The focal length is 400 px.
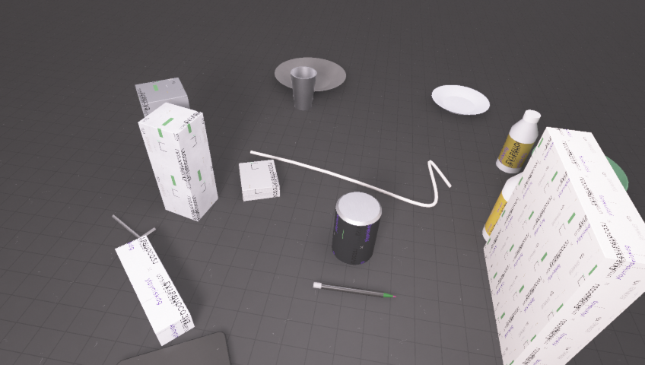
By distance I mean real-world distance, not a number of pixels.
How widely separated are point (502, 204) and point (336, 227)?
0.288m

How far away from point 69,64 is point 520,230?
124.7cm

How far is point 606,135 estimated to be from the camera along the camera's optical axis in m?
1.013

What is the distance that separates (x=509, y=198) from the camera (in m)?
0.656

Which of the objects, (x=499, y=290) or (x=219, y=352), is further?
(x=499, y=290)

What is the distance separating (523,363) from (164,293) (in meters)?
0.510

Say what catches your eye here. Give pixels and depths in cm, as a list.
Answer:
- hex key (131, 230): 70.4 cm
- box (258, 180): 78.0 cm
- plate (460, 99): 110.2 cm
- cup (303, 87): 97.6 cm

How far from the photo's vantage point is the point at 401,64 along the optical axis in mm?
1258

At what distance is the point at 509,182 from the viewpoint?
0.663 metres

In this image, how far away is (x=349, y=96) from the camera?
1.096 m

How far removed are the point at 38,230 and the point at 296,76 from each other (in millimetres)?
643

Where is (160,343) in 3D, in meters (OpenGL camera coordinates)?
(-0.227, -0.226, -0.554)

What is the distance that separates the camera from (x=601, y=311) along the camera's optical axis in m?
0.431

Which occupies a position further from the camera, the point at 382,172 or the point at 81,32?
the point at 81,32

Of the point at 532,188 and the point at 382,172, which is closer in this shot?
the point at 532,188

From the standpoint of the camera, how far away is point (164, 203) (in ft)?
2.421

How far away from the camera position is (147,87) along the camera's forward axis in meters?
0.691

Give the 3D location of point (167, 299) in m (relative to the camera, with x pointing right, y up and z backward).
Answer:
(-0.223, -0.170, -0.570)
